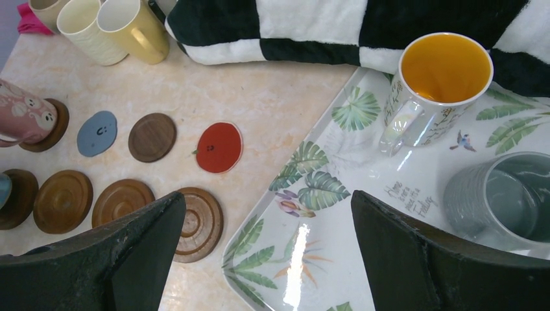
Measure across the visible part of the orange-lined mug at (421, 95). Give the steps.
Real size ≈ 13.7 cm
Opposite edges: (379, 141), (472, 40)
Size in the image = √((472 − 379)² + (141 − 40)²) = 137 px
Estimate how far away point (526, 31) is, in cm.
28.2
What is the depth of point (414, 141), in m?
0.36
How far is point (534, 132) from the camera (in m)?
0.36
